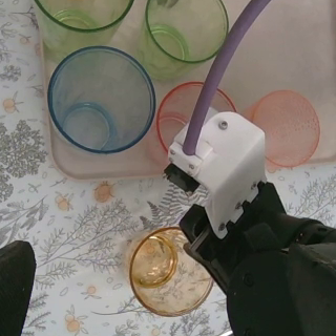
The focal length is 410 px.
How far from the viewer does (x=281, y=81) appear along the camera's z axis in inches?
20.87

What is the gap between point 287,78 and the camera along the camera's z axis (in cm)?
53.3

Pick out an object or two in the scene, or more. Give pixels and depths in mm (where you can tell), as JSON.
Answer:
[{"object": "amber glass", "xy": [168, 269]}, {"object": "beige-pink tray", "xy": [297, 40], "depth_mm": 542}]

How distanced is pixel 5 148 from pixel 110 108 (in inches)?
4.64

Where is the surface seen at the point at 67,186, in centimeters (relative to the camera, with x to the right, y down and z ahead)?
(-10.9, 2.0, 44.3)

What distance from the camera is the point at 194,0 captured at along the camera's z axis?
1.406 feet

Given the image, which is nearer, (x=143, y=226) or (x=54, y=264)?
(x=54, y=264)

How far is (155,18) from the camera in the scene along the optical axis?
18.12 inches

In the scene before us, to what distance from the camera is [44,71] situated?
439 millimetres

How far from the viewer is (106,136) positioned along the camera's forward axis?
453 mm

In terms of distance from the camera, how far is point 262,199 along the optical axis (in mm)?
302

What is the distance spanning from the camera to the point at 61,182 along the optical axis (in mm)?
442

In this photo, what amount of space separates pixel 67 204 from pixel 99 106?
0.364ft

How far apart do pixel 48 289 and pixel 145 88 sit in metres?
0.238

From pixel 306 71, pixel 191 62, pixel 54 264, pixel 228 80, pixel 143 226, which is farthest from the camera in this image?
pixel 306 71

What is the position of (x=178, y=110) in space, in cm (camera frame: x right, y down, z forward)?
(1.1, -6.5, 47.7)

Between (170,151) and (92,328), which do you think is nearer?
(170,151)

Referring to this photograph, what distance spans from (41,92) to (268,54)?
0.919 ft
